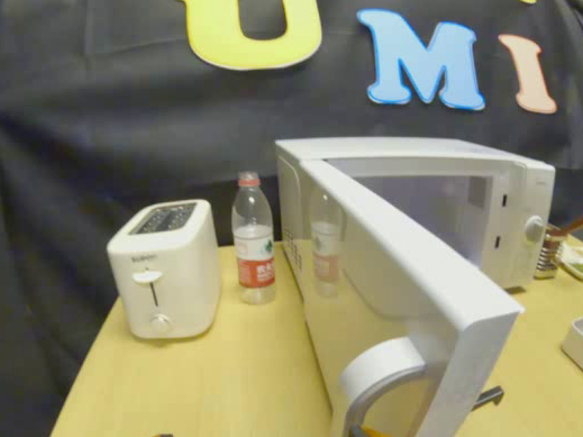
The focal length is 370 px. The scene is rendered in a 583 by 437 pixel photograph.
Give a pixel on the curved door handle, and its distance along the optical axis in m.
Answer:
[376,384], 0.134 m

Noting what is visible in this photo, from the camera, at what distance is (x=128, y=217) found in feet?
2.505

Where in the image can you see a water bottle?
[254,239]

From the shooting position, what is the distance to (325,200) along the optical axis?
31.9 cm

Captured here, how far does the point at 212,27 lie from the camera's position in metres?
0.704

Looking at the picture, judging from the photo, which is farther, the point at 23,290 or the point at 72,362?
the point at 72,362

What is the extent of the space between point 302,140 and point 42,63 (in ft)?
2.077

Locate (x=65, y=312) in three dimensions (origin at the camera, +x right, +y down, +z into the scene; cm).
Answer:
(-61.4, 26.7, 80.5)

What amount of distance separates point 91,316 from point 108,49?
77.2 centimetres

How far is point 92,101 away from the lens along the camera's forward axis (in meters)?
0.667

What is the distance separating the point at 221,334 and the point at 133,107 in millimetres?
568

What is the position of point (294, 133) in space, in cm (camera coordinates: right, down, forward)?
(1.1, -22.4, 80.7)

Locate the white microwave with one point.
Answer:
(437, 200)

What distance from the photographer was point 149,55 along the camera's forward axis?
678 millimetres

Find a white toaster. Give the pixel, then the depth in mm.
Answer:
(162,266), 439 mm

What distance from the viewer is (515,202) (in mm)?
532

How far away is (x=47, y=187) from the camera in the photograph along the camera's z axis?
68.9 centimetres

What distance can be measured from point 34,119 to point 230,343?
2.297 ft

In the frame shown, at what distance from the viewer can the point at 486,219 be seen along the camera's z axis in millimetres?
564

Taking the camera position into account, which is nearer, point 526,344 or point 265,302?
point 526,344

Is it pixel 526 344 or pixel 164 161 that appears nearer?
pixel 526 344
